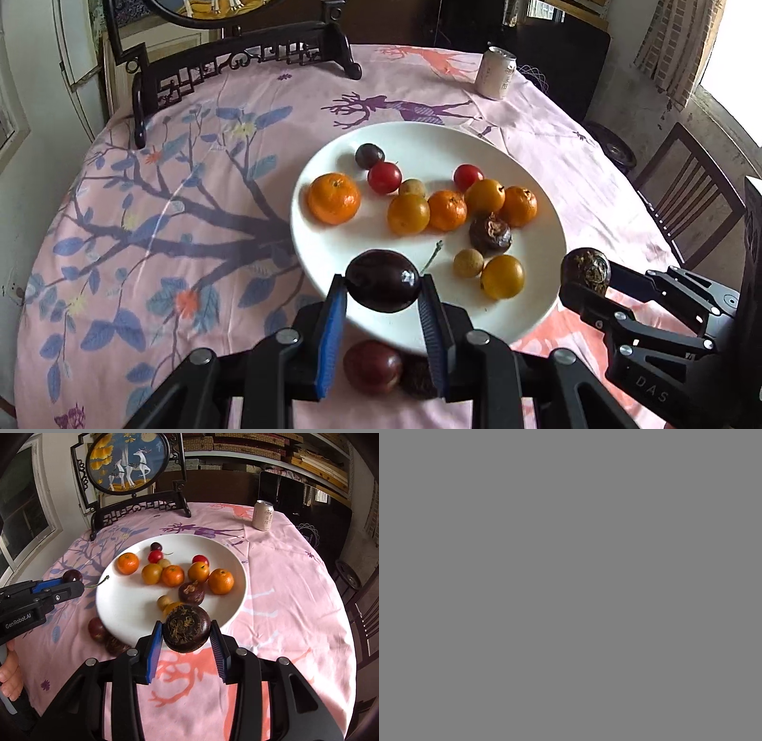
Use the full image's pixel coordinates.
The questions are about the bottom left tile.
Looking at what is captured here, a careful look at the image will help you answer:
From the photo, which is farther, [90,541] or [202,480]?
[202,480]

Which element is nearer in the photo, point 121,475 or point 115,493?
point 121,475

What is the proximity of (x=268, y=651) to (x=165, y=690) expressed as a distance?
14.6cm

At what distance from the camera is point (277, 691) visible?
0.05 meters

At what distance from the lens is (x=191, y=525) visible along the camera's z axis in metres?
0.42

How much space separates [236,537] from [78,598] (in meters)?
0.41

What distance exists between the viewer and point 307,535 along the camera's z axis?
32.76 inches

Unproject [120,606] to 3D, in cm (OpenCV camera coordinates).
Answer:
(-11.2, 3.1, 22.5)

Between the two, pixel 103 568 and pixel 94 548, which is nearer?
pixel 103 568

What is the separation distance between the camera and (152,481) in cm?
41.6

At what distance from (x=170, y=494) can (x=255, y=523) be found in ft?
1.06

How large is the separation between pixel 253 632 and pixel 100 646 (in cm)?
23.2

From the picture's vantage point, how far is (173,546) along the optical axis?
0.32 meters

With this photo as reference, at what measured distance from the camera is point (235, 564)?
0.24 m

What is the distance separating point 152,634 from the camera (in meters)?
0.10

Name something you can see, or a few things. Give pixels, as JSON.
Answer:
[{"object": "rough brown water chestnut", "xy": [187, 628]}, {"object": "dark stand", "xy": [129, 464]}]

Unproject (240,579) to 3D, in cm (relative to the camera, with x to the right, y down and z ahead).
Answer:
(8.4, -1.3, 22.2)

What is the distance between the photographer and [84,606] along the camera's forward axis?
23.6 centimetres
